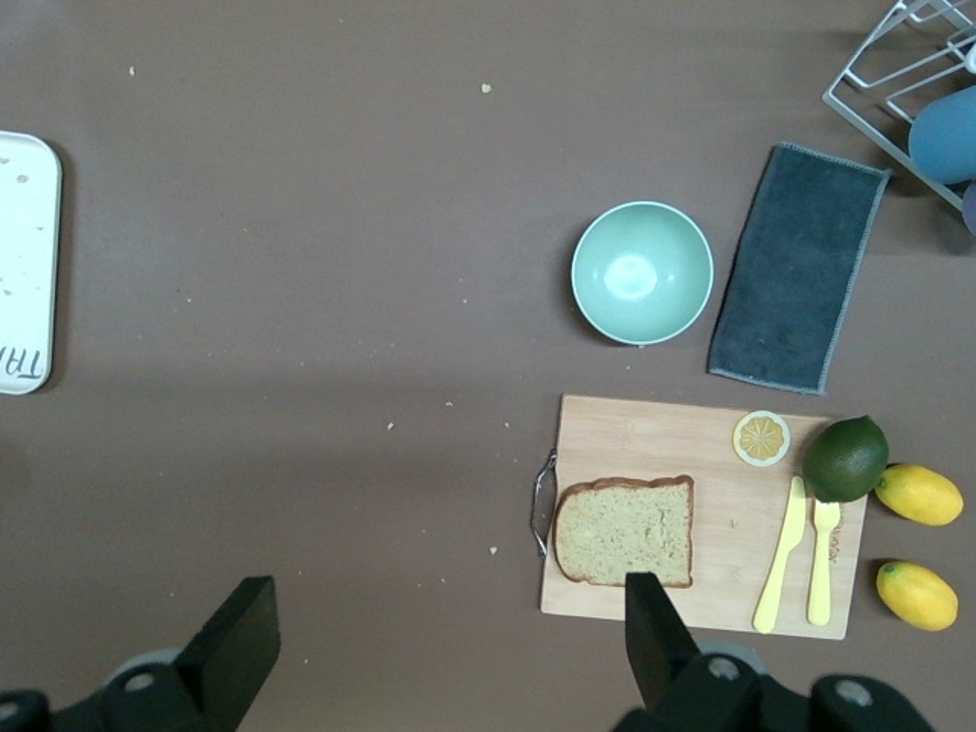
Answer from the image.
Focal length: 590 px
Is the slice at 618,526's width under 9 cm? Return a boolean.
false

More than 20 cm wide: is that true of the green bowl at 642,260? Return a boolean.
false

Distance of the slice at 618,526 relative to the cutting board at 645,441?
about 9.4 cm

